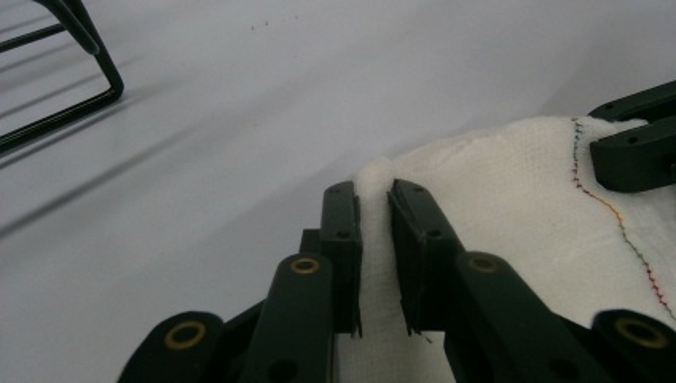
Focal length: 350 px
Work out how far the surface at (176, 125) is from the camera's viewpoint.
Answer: About 12.3 centimetres
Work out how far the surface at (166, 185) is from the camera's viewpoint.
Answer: About 11.3 centimetres
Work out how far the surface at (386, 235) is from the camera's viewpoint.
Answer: About 9.3 centimetres
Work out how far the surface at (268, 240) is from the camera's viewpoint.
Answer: About 11.1 centimetres
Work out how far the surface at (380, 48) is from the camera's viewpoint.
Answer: About 15.7 centimetres
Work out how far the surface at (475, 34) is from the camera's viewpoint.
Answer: About 17.2 centimetres
